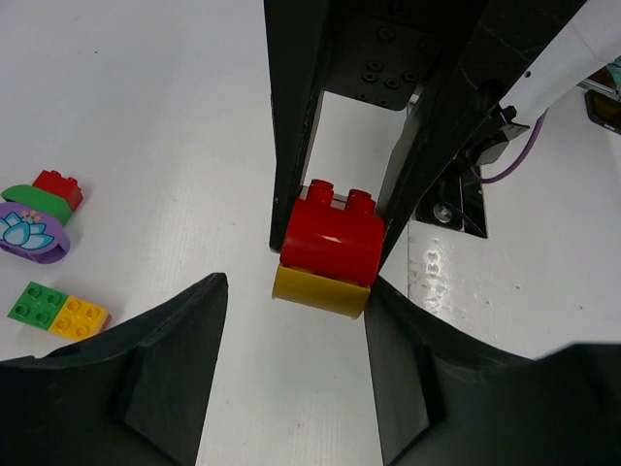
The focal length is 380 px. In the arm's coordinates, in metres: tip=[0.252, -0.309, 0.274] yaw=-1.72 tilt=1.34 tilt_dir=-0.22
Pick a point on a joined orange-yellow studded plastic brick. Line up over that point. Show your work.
Joined orange-yellow studded plastic brick: pixel (301, 286)
Where the gripper would land: (292, 282)
Error right in the image ≈ -0.003 m
Error up in the image ≈ -0.009 m
Image right, in the arm's axes = (cos(yaw), sin(yaw)) = (cos(-1.72), sin(-1.72)) = (-0.149, -0.989)
Image up, in the arm's axes = (-sin(yaw), cos(yaw)) = (0.989, -0.149)
Move = error right · image right + error up · image up = -0.003 · (-0.149, -0.989) + (-0.009) · (0.989, -0.149) = (-0.008, 0.004) m
Target = tip + move = (0.252, -0.309) + (-0.008, 0.004) = (0.244, -0.305) m
Length of the move = √((-0.008)² + 0.004²) = 0.009 m
Already lined up (within 0.02 m)? 0.009 < 0.02, so yes
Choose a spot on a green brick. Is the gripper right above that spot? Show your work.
Green brick: pixel (40, 303)
Where the gripper would land: (292, 282)
Error right in the image ≈ -0.153 m
Error up in the image ≈ 0.033 m, ignoring height (the point only appears below the landing spot because of the viewpoint)
Image right, in the arm's axes = (cos(yaw), sin(yaw)) = (cos(-1.72), sin(-1.72)) = (-0.149, -0.989)
Image up, in the arm's axes = (-sin(yaw), cos(yaw)) = (0.989, -0.149)
Move = error right · image right + error up · image up = -0.153 · (-0.149, -0.989) + 0.033 · (0.989, -0.149) = (0.055, 0.146) m
Target = tip + move = (0.252, -0.309) + (0.055, 0.146) = (0.307, -0.163) m
Length of the move = √(0.055² + 0.146²) = 0.156 m
Lined up (within 0.02 m)? 0.156 ≥ 0.02, so no
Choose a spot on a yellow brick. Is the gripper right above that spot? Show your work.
Yellow brick: pixel (81, 319)
Where the gripper would land: (292, 282)
Error right in the image ≈ -0.121 m
Error up in the image ≈ 0.022 m, ignoring height (the point only appears below the landing spot because of the viewpoint)
Image right, in the arm's axes = (cos(yaw), sin(yaw)) = (cos(-1.72), sin(-1.72)) = (-0.149, -0.989)
Image up, in the arm's axes = (-sin(yaw), cos(yaw)) = (0.989, -0.149)
Move = error right · image right + error up · image up = -0.121 · (-0.149, -0.989) + 0.022 · (0.989, -0.149) = (0.040, 0.116) m
Target = tip + move = (0.252, -0.309) + (0.040, 0.116) = (0.292, -0.193) m
Length of the move = √(0.040² + 0.116²) = 0.123 m
Lined up (within 0.02 m)? 0.123 ≥ 0.02, so no
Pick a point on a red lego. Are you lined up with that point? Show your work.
Red lego: pixel (50, 182)
Where the gripper would land: (292, 282)
Error right in the image ≈ -0.175 m
Error up in the image ≈ 0.146 m
Image right, in the arm's axes = (cos(yaw), sin(yaw)) = (cos(-1.72), sin(-1.72)) = (-0.149, -0.989)
Image up, in the arm's axes = (-sin(yaw), cos(yaw)) = (0.989, -0.149)
Move = error right · image right + error up · image up = -0.175 · (-0.149, -0.989) + 0.146 · (0.989, -0.149) = (0.170, 0.151) m
Target = tip + move = (0.252, -0.309) + (0.170, 0.151) = (0.422, -0.158) m
Length of the move = √(0.170² + 0.151²) = 0.227 m
Lined up (within 0.02 m)? 0.227 ≥ 0.02, so no
